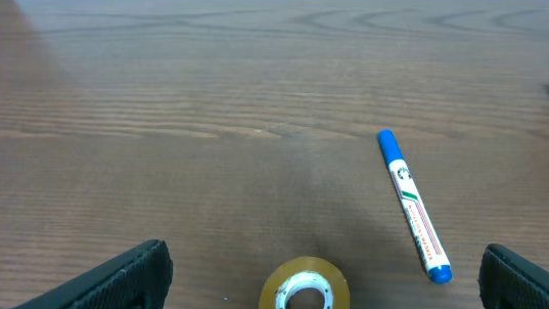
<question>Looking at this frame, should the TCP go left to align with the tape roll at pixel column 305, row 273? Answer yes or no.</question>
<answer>yes</answer>
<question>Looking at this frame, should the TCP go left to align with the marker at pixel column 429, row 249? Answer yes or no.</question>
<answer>no</answer>
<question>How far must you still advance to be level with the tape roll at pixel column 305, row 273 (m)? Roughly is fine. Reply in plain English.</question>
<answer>The tape roll at pixel column 305, row 273 is 0.09 m ahead.</answer>
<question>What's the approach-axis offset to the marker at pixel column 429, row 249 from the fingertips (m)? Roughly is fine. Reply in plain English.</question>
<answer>About 0.10 m, forward only.</answer>
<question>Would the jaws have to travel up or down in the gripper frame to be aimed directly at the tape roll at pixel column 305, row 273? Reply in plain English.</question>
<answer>It's down.</answer>
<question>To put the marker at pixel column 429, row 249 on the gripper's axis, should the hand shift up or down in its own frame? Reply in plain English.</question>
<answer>You'd move down.</answer>
